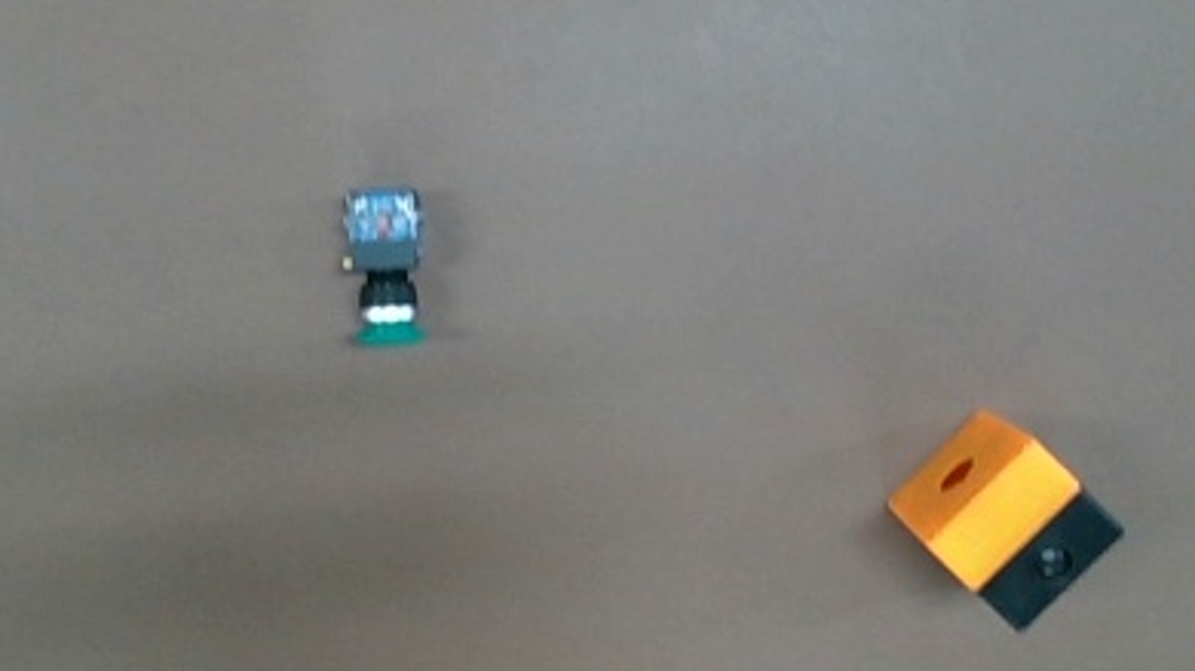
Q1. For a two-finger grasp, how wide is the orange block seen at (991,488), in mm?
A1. 72

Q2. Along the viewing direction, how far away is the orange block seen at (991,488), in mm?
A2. 557

